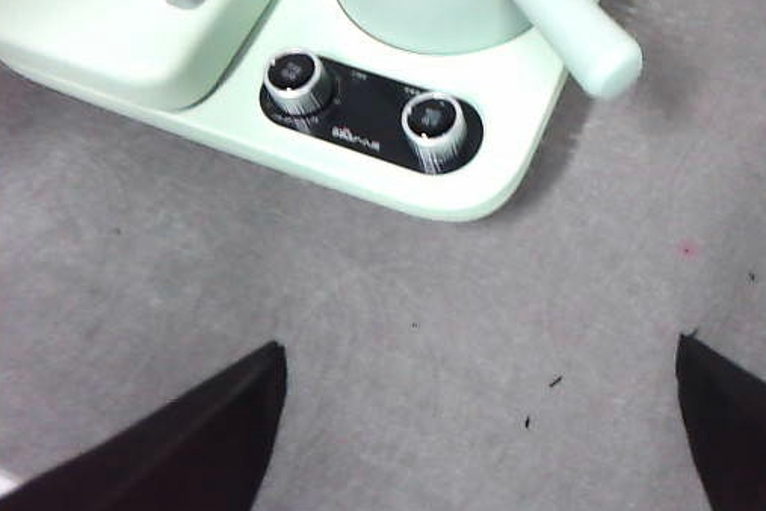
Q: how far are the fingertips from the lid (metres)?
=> 0.38 meters.
